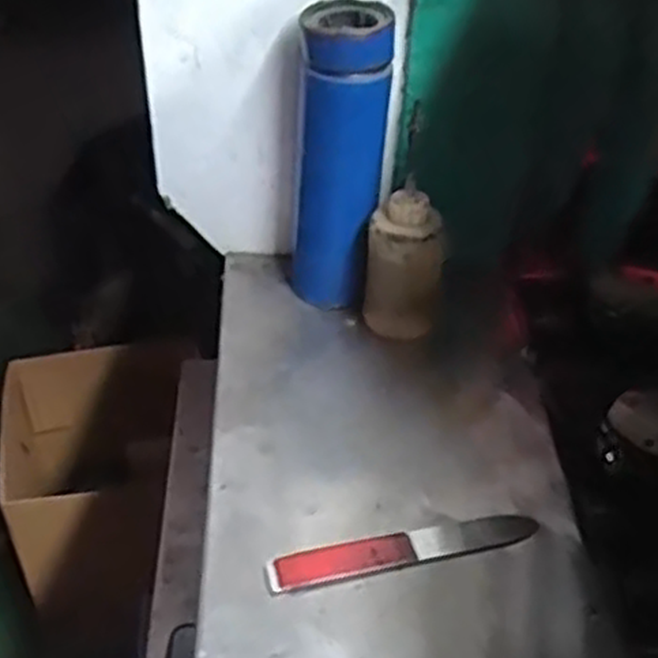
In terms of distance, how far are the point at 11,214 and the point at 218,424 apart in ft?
4.01

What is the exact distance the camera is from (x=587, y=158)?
703mm

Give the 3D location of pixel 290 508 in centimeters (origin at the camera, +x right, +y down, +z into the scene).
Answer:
(-2.4, 11.2, 56.0)

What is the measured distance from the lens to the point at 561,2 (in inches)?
25.25

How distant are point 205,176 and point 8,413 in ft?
1.85

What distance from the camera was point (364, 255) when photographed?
679 mm

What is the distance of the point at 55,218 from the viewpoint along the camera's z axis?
1.51m

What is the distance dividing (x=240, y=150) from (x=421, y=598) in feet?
1.25

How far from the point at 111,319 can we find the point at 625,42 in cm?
108.7

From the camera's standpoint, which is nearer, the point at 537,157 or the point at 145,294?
the point at 537,157

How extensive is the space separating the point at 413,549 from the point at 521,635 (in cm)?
7.9

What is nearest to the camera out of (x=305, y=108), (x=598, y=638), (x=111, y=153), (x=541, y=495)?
(x=598, y=638)

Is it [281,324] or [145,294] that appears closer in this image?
[281,324]

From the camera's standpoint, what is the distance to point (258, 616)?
1.651ft

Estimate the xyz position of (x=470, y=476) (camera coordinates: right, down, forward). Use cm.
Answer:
(9.3, 9.6, 58.5)

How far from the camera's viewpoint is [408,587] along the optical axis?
518 mm

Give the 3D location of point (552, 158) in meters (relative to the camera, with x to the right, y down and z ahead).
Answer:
(0.176, -0.134, 0.706)

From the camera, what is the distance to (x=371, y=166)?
0.66 m

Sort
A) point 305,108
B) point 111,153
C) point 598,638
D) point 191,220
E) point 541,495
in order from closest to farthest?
point 598,638, point 541,495, point 305,108, point 191,220, point 111,153

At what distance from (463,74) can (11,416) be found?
762 millimetres

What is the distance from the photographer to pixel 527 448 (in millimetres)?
601

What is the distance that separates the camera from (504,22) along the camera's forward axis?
2.129 ft

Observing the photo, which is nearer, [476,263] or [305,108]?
[305,108]
